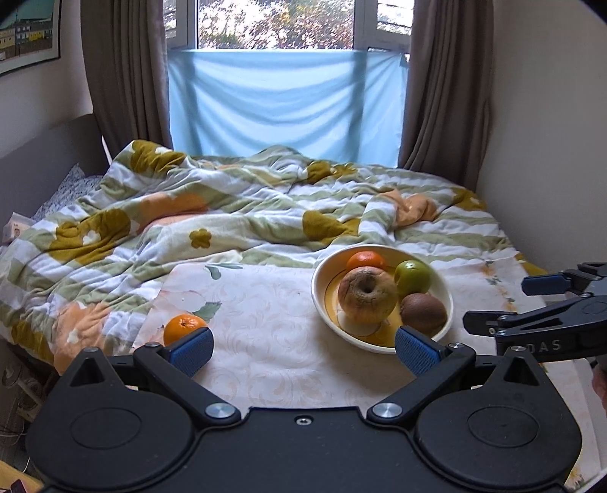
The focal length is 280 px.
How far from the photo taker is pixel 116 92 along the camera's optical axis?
1013 mm

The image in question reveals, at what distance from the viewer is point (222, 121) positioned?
135.7 cm

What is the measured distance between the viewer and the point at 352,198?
0.985m

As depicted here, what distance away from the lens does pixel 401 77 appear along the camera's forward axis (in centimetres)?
118.0

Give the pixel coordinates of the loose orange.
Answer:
[184, 329]

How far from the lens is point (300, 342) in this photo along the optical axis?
33.0 centimetres

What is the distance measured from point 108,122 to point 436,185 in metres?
1.698

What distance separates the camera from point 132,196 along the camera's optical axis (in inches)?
35.10

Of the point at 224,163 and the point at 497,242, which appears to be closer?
the point at 497,242

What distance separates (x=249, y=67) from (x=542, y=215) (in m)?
1.489

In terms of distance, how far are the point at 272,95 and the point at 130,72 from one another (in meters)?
0.766

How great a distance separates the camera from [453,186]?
1129 millimetres

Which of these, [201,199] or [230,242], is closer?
[230,242]

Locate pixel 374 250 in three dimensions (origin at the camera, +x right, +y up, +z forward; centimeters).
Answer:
(11.0, 2.1, 42.9)

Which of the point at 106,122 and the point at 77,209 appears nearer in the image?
the point at 77,209

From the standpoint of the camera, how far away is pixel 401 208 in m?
0.897

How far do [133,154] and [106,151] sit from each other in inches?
23.46

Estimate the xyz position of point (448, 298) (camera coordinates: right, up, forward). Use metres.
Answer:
(0.197, -0.045, 0.346)
